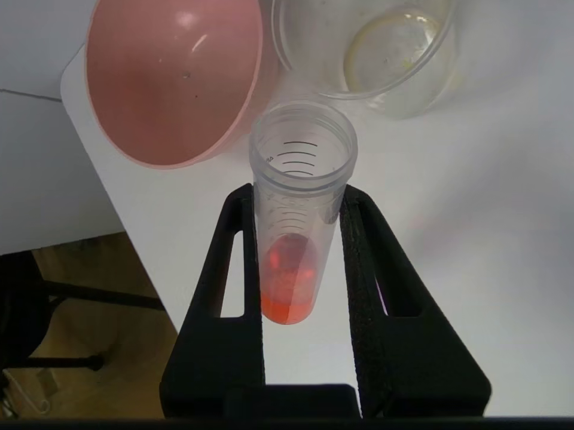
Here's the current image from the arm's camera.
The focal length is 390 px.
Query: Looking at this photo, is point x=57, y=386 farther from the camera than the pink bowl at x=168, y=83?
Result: yep
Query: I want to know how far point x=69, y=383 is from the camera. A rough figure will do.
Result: ~1638 mm
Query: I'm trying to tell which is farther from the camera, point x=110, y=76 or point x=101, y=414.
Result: point x=101, y=414
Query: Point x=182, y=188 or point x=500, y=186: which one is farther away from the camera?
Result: point x=182, y=188
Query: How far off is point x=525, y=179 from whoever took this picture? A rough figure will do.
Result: ~243 mm
